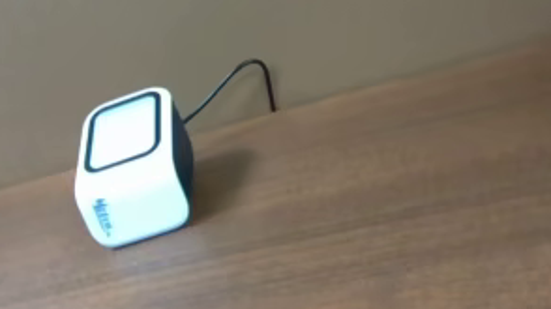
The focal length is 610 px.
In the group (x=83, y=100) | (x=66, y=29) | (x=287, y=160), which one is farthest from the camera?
(x=83, y=100)

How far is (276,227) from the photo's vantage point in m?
0.465

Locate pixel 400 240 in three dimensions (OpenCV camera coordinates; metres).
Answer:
(0.082, 0.056, 0.402)

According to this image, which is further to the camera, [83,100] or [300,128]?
[83,100]

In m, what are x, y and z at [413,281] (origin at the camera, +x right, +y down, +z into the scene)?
(0.082, 0.076, 0.366)

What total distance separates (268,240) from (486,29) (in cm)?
31.0

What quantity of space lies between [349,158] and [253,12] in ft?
0.610

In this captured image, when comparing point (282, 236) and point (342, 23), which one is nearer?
point (282, 236)

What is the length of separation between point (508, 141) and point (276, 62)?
0.841 feet

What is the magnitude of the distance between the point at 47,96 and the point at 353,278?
1.429ft

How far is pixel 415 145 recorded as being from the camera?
1.625ft

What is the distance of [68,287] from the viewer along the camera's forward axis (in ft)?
1.619

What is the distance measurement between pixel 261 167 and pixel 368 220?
5.89 inches

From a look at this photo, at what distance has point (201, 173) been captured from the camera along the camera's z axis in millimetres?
585

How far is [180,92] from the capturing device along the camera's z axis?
0.651 metres

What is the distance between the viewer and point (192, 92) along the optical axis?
0.649 meters

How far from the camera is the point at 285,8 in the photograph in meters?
0.591

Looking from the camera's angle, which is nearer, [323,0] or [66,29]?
[323,0]

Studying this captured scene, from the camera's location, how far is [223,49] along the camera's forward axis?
62.0 cm

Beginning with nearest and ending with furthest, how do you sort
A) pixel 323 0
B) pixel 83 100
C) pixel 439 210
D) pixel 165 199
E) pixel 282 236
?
1. pixel 439 210
2. pixel 282 236
3. pixel 165 199
4. pixel 323 0
5. pixel 83 100

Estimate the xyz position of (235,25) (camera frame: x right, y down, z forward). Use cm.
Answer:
(-4.0, -13.0, 60.5)

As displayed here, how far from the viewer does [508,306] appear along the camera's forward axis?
1.067ft

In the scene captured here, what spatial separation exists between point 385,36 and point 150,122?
0.803 feet
